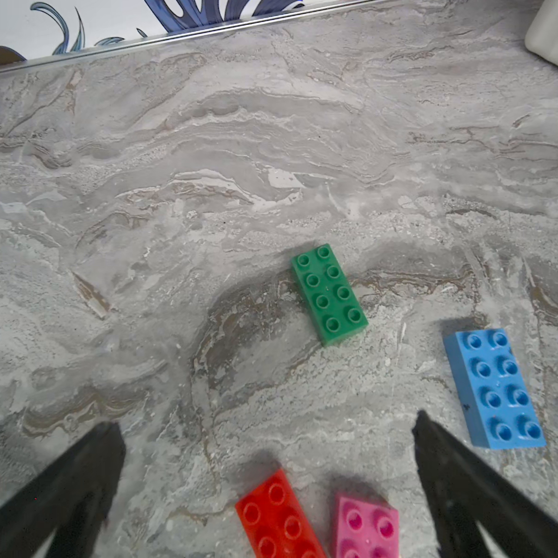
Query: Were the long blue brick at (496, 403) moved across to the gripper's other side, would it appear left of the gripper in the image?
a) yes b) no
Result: a)
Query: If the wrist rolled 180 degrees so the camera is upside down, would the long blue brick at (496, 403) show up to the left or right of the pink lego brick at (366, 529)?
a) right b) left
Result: b)
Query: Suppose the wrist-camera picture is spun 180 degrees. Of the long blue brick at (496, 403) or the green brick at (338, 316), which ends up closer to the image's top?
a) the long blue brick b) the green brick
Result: a)
